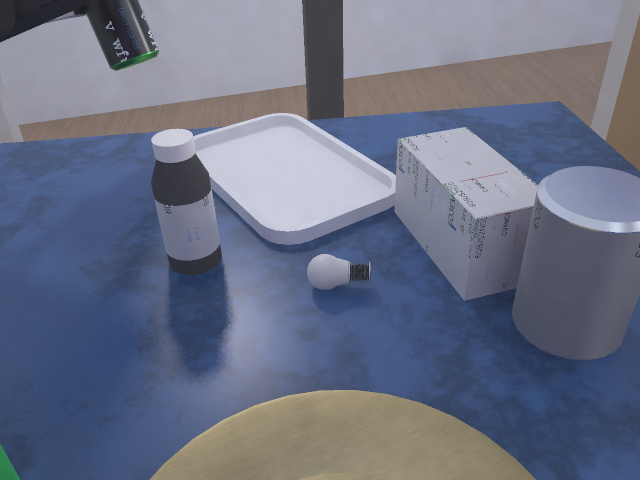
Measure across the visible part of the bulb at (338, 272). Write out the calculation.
True span ≈ 4.8 cm
Endpoints: (307, 272), (370, 272)
Apparent span = 370 − 307 = 63 px
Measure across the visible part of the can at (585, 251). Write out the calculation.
True span ≈ 12.5 cm
Endpoints: (564, 357), (603, 167)
Apparent span = √((603 − 564)² + (357 − 167)²) = 194 px
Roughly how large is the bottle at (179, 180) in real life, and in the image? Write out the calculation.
True span ≈ 11.7 cm
Endpoints: (170, 129), (198, 273)
Apparent span = √((198 − 170)² + (273 − 129)²) = 147 px
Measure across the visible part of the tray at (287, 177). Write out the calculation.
True span ≈ 15.3 cm
Endpoints: (221, 196), (364, 156)
Apparent span = √((364 − 221)² + (196 − 156)²) = 148 px
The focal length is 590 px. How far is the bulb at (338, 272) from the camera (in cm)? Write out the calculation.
Distance from the camera = focal length × true span ÷ apparent span = 590 × 4.8 ÷ 63 = 45.0 cm
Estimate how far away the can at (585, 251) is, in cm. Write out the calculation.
Distance from the camera = focal length × true span ÷ apparent span = 590 × 12.5 ÷ 194 = 38.0 cm
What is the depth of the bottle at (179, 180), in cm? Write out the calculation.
Distance from the camera = focal length × true span ÷ apparent span = 590 × 11.7 ÷ 147 = 47.0 cm
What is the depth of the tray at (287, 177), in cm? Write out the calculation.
Distance from the camera = focal length × true span ÷ apparent span = 590 × 15.3 ÷ 148 = 61.0 cm
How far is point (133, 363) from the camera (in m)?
0.406
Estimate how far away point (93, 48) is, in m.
2.946
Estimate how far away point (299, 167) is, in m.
0.620
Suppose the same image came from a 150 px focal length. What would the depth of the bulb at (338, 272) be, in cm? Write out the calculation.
Distance from the camera = focal length × true span ÷ apparent span = 150 × 4.8 ÷ 63 = 11.4 cm
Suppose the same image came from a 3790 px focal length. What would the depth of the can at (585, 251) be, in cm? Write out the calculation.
Distance from the camera = focal length × true span ÷ apparent span = 3790 × 12.5 ÷ 194 = 244.2 cm
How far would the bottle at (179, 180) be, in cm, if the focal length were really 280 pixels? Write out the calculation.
Distance from the camera = focal length × true span ÷ apparent span = 280 × 11.7 ÷ 147 = 22.3 cm
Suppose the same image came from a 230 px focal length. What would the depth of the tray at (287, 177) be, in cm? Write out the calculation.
Distance from the camera = focal length × true span ÷ apparent span = 230 × 15.3 ÷ 148 = 23.8 cm
